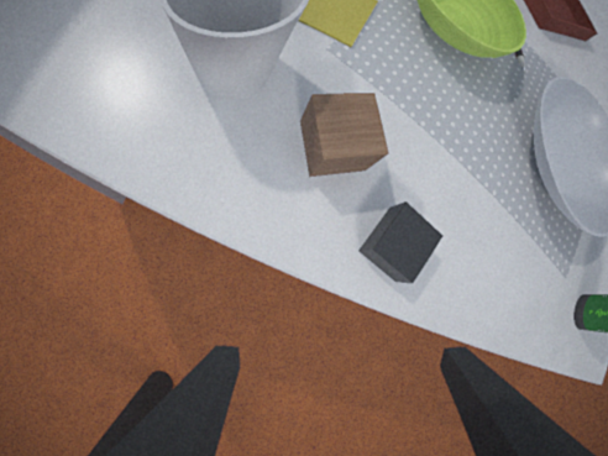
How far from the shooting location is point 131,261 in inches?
40.79

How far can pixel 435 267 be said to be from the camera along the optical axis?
26.7 cm

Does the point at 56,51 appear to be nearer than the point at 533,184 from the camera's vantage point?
Yes

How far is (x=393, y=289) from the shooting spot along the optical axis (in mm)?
258

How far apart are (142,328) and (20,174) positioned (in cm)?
75.5

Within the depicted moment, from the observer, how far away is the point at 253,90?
0.246 metres

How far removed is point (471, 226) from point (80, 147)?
0.334 metres

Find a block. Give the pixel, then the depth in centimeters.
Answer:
(402, 244), 23.0 centimeters

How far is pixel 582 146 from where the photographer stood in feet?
1.033

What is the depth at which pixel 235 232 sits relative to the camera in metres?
0.240

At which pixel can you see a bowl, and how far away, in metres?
(468,6), 0.302 metres

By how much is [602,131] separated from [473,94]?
201 millimetres

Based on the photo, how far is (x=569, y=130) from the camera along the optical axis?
12.40 inches

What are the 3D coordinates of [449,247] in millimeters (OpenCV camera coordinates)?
(123, 18, 271)

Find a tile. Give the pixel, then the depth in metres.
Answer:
[336,8], 0.272 metres

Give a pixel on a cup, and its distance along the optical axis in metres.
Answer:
(234, 4), 0.215 metres

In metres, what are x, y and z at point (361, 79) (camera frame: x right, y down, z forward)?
(0.049, -0.128, 0.272)

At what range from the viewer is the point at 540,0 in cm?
31.3

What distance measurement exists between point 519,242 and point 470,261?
0.068 metres
